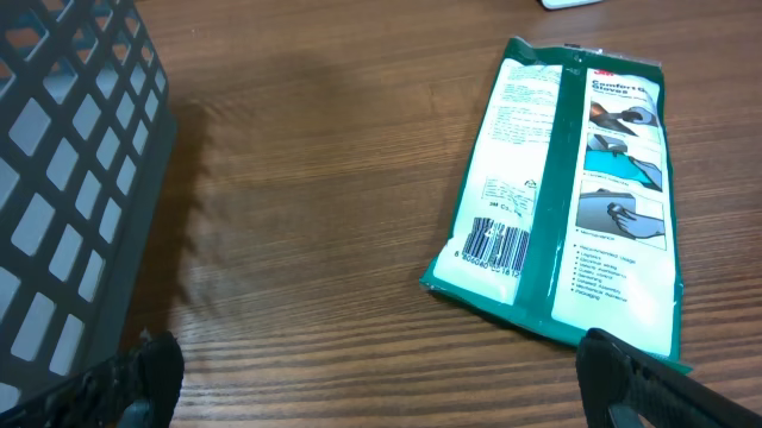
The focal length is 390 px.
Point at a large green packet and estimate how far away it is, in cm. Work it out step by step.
Pixel: (556, 257)
Endpoints: (466, 174), (676, 216)
Span in the image = √((676 − 466)² + (216 − 174)²) = 214 px
Real span ≈ 13.3 cm
Distance = focal length × real span ÷ span in the image = 390 × 13.3 ÷ 214 = 24.2 cm
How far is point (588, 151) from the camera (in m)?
0.271
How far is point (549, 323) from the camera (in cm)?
20.9
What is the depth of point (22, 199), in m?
0.159
